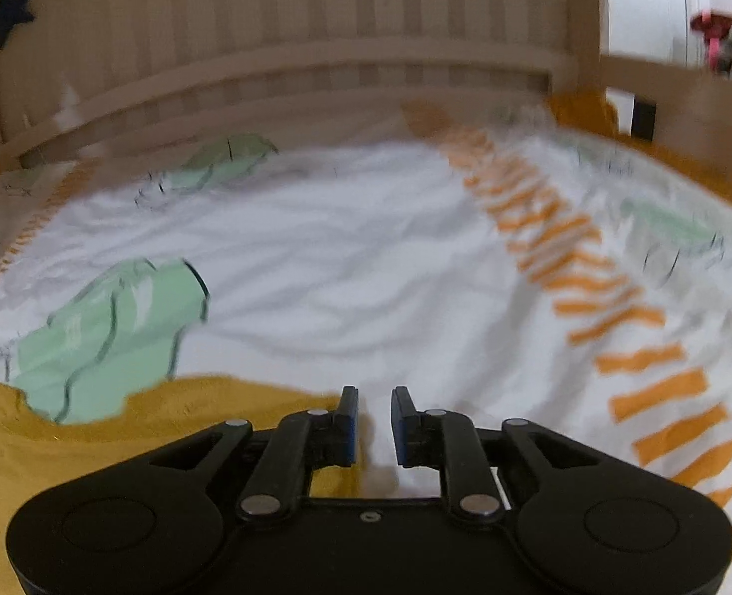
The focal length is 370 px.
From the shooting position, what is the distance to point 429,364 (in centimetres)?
21.7

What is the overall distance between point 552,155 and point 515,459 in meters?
0.50

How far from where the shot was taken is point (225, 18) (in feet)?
2.37

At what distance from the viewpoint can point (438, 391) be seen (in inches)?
7.85

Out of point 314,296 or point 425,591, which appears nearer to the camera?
point 425,591

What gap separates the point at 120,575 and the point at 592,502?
7.6cm

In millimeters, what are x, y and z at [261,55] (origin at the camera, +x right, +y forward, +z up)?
(-265, 773, 612)

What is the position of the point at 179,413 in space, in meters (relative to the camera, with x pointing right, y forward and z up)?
(-0.108, 0.190, -0.066)

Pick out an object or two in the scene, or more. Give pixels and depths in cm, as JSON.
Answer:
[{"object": "rail corner post", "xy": [587, 48], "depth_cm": 72.8}, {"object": "wooden slatted bed rail", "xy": [292, 83], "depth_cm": 85.3}]

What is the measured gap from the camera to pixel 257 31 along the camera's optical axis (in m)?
0.76

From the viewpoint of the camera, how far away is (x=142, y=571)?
0.113 feet

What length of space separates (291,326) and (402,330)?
2.91 inches

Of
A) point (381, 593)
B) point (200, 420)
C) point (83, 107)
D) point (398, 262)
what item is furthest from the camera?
point (83, 107)

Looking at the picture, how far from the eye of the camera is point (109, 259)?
36.4 centimetres

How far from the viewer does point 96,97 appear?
736 millimetres

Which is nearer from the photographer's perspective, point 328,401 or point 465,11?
point 328,401

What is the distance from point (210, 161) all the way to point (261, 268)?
456 mm

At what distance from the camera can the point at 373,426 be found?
0.600 feet
